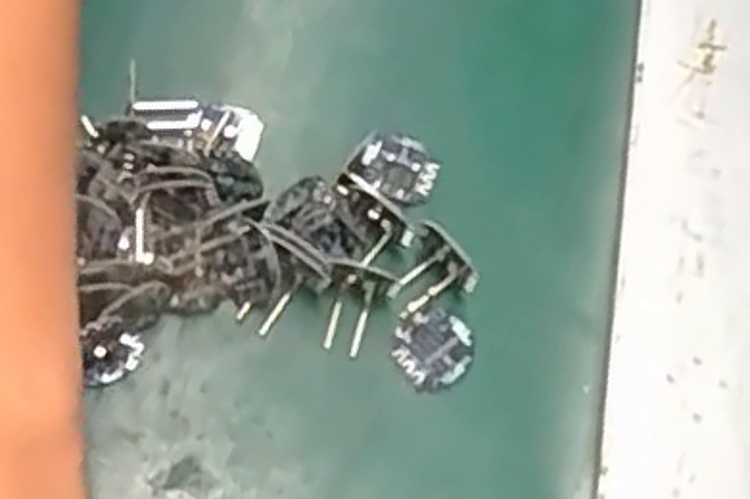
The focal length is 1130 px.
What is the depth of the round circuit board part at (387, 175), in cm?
36.2
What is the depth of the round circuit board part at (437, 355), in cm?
33.0
